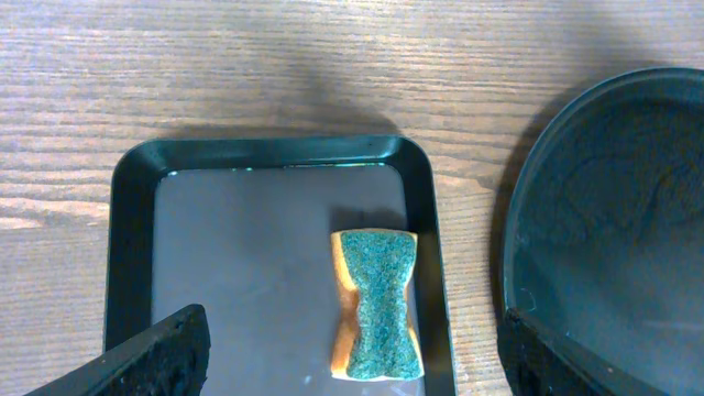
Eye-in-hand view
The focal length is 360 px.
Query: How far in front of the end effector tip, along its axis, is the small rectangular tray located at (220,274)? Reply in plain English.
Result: Looking down the gripper's axis, the fingertips are behind the small rectangular tray located at (220,274) by 11.7 centimeters.
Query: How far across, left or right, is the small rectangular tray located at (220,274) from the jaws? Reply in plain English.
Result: The left/right gap between the gripper fingers and the small rectangular tray located at (220,274) measures 8.7 centimeters left.
